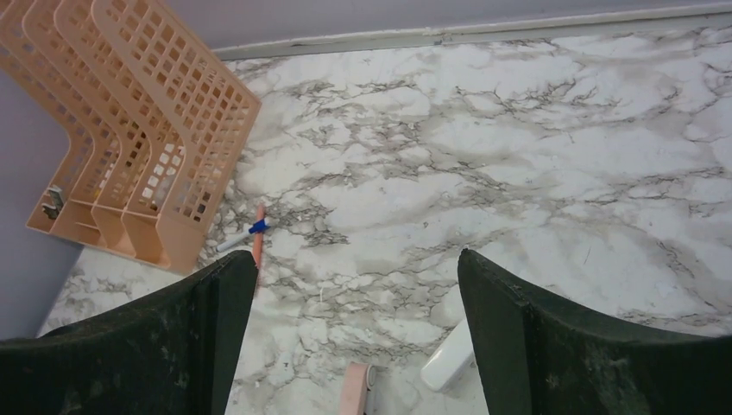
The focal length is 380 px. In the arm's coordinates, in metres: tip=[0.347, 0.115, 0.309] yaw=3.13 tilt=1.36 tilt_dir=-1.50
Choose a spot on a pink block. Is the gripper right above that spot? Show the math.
Pink block: pixel (356, 389)
Where the gripper would land: (466, 345)
Gap right in the picture ≈ -0.112 m
Gap up in the picture ≈ -0.042 m
Picture right, in the arm's axes = (cos(yaw), sin(yaw)) = (cos(3.13), sin(3.13)) = (-1.000, 0.012)
Picture up, in the arm's axes = (-sin(yaw), cos(yaw)) = (-0.012, -1.000)
Move = gap right × picture right + gap up × picture up = -0.112 × (-1.000, 0.012) + (-0.042) × (-0.012, -1.000) = (0.113, 0.041) m
New position = tip + move = (0.347, 0.115) + (0.113, 0.041) = (0.460, 0.156) m
Distance to move = √(0.113² + 0.041²) = 0.120 m
Lined up (within 0.02 m)? 0.120 ≥ 0.02, so no
